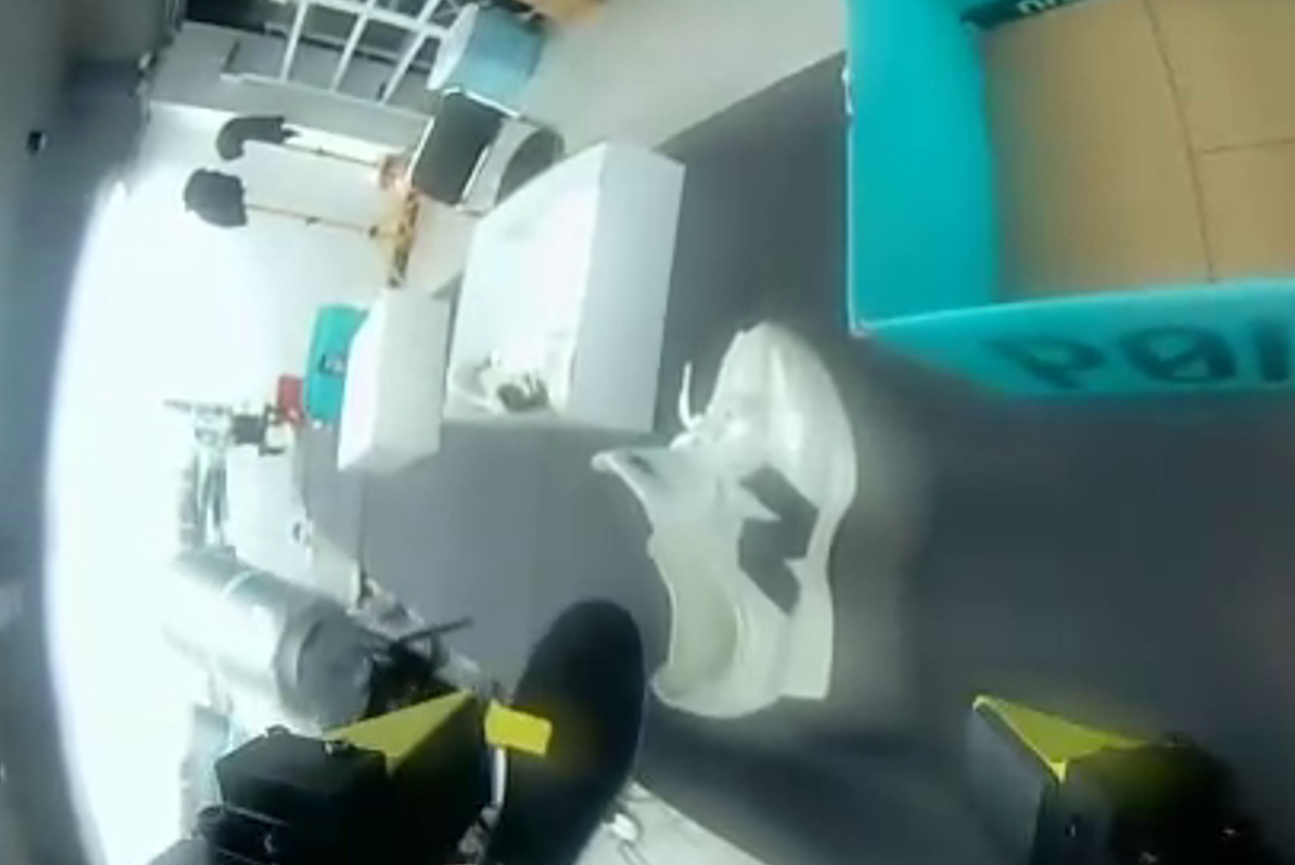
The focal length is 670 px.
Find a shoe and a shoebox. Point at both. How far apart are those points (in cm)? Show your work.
Shoe: pixel (744, 496), depth ≈ 44.9 cm
Shoebox: pixel (1248, 90), depth ≈ 26.4 cm
Offset across the image ≈ 38.1 cm
Depth offset = 44.9 - 26.4 = 18.5 cm
Distance = √(offset across the image² + depth offset²) = √(38.1² + 18.5²) = 42.4 cm
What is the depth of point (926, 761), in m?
0.407
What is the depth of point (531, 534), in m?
0.854
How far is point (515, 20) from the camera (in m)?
3.099
